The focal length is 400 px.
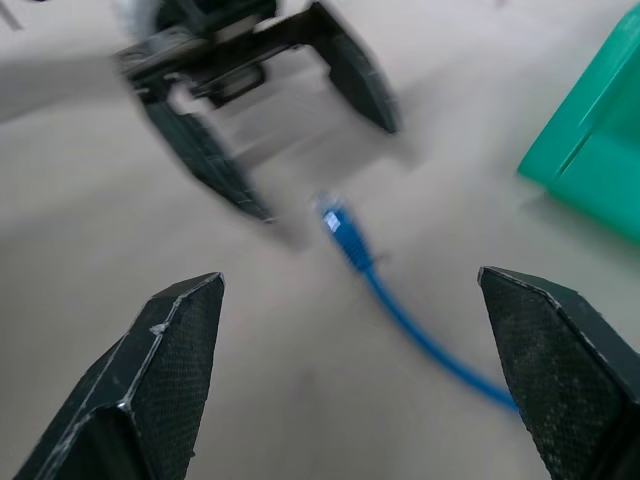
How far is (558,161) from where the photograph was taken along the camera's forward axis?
17.3cm

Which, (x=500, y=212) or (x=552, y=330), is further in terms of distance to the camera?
(x=500, y=212)

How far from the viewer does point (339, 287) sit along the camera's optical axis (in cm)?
16.0

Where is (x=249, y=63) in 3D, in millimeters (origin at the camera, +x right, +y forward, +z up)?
(-33, 197, 88)

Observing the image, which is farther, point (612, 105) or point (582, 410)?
point (612, 105)

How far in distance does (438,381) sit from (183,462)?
89mm

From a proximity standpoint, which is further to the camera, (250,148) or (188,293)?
(250,148)

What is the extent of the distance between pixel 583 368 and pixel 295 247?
12.2cm

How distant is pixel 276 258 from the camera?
16.9 centimetres

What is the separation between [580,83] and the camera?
16.6cm

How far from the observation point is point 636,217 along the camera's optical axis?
162 millimetres

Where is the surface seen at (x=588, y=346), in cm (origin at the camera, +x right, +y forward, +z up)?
(4.4, 6.3, -1.7)

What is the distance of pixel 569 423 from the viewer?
66 millimetres

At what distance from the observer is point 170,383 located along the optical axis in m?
0.068

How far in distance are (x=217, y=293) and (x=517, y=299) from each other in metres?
0.069

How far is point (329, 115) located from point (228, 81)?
0.059 meters

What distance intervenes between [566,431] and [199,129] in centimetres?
16.2

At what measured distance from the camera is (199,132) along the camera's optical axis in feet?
0.558

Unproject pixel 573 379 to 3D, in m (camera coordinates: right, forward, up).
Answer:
(0.044, 0.066, -0.024)

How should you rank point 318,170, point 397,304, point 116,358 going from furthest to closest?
1. point 318,170
2. point 397,304
3. point 116,358

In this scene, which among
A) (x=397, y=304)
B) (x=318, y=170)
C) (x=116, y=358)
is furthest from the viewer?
(x=318, y=170)

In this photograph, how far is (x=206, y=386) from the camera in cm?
8.6

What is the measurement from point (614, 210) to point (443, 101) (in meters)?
0.105
